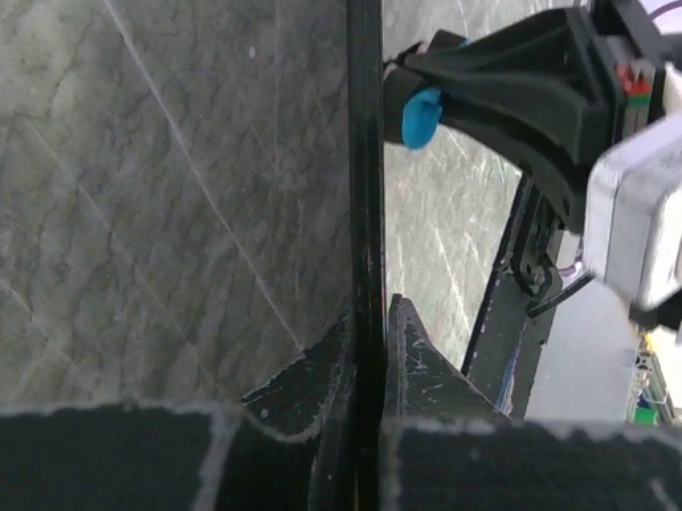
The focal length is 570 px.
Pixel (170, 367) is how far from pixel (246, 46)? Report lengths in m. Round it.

~0.13m.

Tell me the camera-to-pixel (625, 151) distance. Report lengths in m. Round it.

~0.14m.

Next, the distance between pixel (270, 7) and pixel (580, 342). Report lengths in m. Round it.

~0.50m.

